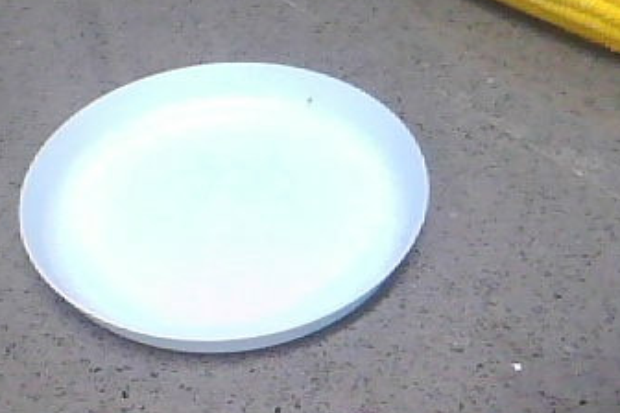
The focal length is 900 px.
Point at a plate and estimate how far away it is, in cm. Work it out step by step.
Position in the image: (224, 205)
Edge pixels: (21, 207), (425, 207)
Size in pixels = 425 − 21 = 404 px
True size ≈ 18.0 cm
Depth = focal length × true size / size in pixels = 900 × 18.0 / 404 = 40.1 cm
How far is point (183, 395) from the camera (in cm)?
35.6
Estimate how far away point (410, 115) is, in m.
0.452
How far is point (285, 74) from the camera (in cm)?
45.8
